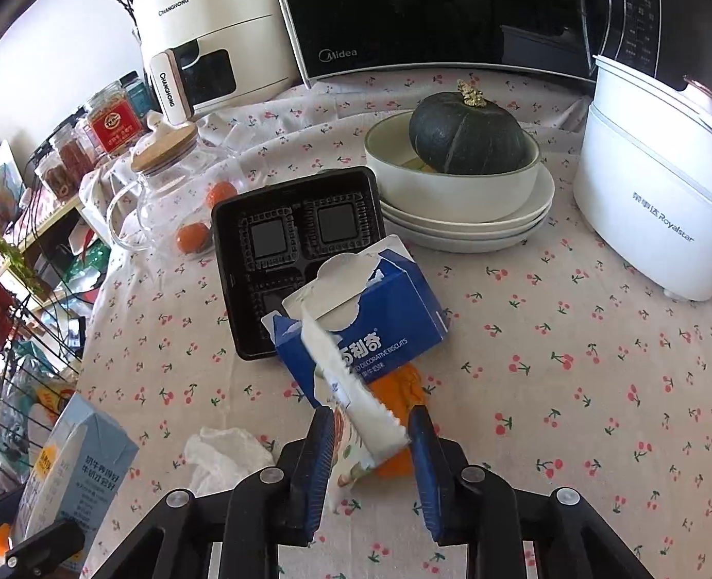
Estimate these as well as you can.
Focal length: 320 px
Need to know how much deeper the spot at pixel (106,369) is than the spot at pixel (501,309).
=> 37 mm
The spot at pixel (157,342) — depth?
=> 257 mm
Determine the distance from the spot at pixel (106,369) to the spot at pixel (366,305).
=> 286 mm
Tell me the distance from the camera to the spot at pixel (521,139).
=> 214 mm
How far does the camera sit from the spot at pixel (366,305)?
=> 179 mm
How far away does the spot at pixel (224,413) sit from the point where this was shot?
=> 202 mm
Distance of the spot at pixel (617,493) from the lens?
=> 112 mm
